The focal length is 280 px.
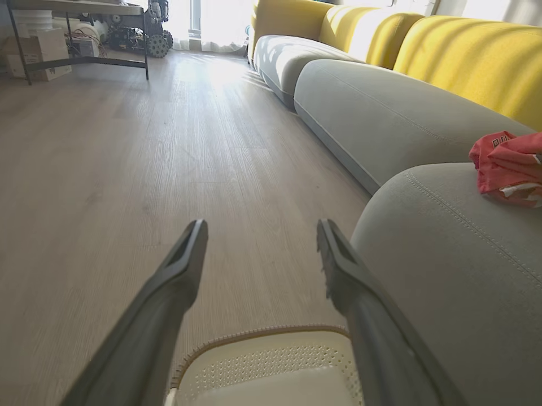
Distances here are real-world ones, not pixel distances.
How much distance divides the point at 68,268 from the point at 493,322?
84.8 centimetres

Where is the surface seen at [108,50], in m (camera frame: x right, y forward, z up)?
(-1.699, 2.776, 1.599)

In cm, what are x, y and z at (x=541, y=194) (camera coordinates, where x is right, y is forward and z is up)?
(41.8, 41.1, 1.2)

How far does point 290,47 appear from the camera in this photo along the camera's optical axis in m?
1.887

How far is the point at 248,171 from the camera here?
114.7cm

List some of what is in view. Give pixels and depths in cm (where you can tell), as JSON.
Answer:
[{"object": "black-legged table", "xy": [87, 9]}, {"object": "seat", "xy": [474, 293], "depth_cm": 39.8}]

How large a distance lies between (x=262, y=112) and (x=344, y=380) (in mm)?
1595

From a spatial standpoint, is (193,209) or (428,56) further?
(428,56)

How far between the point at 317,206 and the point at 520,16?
1459 millimetres

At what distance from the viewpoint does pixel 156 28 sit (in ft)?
8.914

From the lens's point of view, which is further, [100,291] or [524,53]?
[524,53]

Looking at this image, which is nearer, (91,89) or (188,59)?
(91,89)

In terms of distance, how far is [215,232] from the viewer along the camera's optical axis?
82.8 centimetres

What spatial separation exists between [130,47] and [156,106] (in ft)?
5.873

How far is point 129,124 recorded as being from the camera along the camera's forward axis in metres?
1.382

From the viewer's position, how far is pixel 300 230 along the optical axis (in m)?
0.885

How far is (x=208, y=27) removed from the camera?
10.881ft

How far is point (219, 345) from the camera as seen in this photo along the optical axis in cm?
41.2
